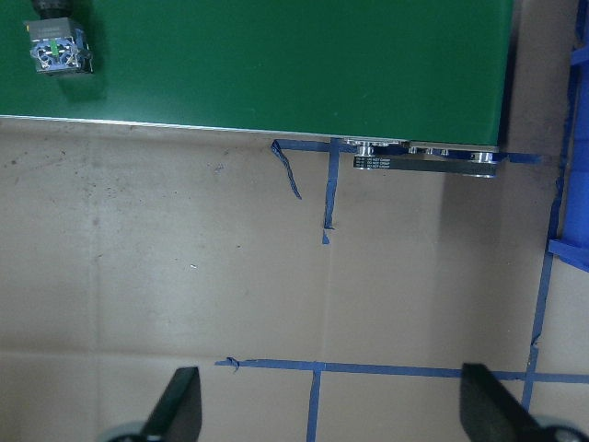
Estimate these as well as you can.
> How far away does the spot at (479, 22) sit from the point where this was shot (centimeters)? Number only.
36.1
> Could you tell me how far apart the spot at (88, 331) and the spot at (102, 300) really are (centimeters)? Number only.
3.9
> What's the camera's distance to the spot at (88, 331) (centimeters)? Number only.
46.8
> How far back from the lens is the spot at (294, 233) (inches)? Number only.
17.9
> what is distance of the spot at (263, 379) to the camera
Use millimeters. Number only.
477
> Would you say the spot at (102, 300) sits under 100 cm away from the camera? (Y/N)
Y
